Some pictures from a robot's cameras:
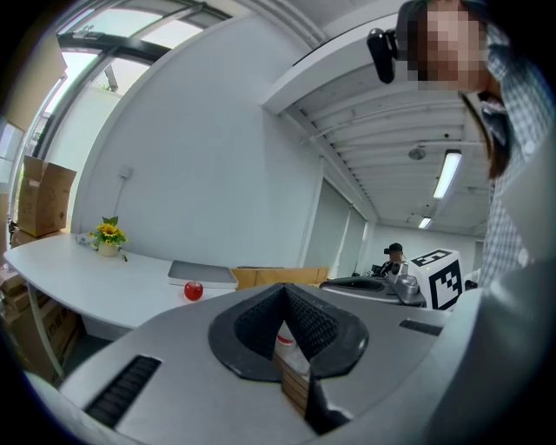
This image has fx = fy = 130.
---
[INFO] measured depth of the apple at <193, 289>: 0.44 metres
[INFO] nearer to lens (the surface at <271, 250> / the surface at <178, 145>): The surface at <178, 145>
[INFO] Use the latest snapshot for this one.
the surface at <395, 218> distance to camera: 3.77 metres
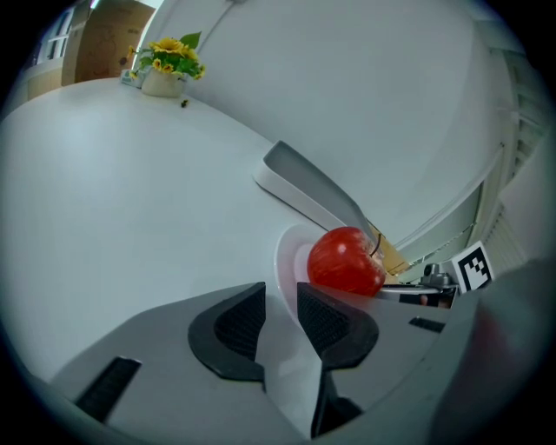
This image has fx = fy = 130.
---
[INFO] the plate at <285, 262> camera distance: 0.14 metres
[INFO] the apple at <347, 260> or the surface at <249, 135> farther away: The surface at <249, 135>
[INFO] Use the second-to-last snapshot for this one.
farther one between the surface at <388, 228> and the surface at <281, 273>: The surface at <388, 228>
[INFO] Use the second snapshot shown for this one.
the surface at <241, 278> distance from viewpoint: 0.10 metres
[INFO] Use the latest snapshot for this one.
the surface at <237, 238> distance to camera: 0.12 metres
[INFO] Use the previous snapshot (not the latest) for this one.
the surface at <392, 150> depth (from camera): 1.41 metres
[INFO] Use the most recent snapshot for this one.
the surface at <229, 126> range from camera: 0.30 metres
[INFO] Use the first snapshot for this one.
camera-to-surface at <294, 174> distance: 1.52 metres
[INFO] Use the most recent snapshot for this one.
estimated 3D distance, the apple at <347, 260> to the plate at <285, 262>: 0.06 metres
